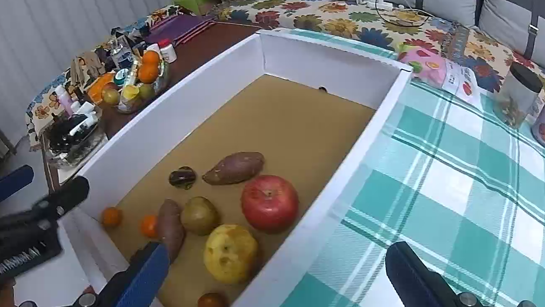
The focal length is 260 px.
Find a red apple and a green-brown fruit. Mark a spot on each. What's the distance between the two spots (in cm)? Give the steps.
Red apple: pixel (269, 203), depth ≈ 28.2 cm
Green-brown fruit: pixel (199, 214), depth ≈ 30.1 cm
Gap in the image plane ≈ 8.7 cm
Depth gap = 30.1 − 28.2 = 1.9 cm
Straight-line distance = √(gap in the image plane² + depth gap²) = √(8.7² + 1.9²) = 8.9 cm
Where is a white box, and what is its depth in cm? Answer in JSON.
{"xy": [338, 183], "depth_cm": 23.3}
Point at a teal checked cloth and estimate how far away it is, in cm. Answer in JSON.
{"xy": [460, 208], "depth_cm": 29.2}
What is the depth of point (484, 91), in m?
0.430
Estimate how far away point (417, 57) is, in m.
0.452
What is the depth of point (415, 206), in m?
0.309
